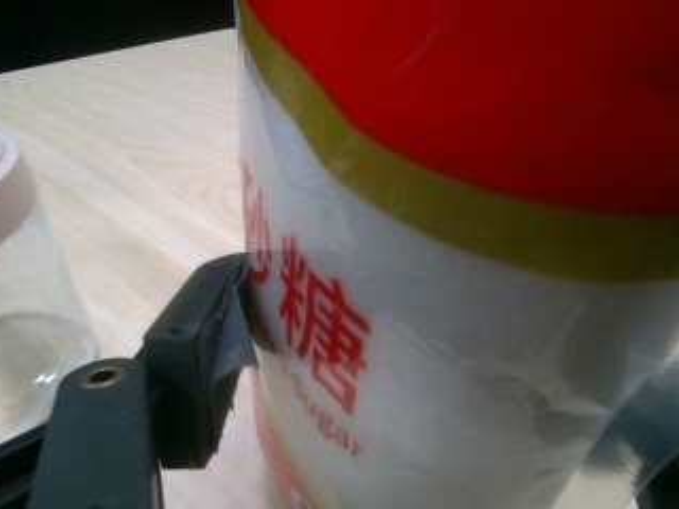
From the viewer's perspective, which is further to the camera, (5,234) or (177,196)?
(177,196)

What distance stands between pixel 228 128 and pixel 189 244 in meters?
0.162

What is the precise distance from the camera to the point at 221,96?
0.444 meters

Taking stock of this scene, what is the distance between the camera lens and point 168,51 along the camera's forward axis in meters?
0.562

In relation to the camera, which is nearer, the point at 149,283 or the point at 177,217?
the point at 149,283

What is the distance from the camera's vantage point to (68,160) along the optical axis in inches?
13.21

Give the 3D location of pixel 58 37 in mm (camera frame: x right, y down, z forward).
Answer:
(-345, -266, 555)

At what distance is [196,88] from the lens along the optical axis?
0.460 meters

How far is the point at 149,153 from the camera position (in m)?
0.345

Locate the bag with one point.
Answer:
[523, 213]

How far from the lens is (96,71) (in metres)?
0.498

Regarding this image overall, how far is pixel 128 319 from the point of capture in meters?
0.212

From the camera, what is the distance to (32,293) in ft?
0.530

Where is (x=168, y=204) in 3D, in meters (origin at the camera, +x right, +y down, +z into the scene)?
(-0.108, -0.031, 0.290)

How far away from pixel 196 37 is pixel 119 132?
31.3cm

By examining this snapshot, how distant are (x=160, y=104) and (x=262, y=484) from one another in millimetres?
371

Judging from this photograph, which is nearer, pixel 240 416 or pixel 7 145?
pixel 7 145

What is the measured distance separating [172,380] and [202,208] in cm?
22.8
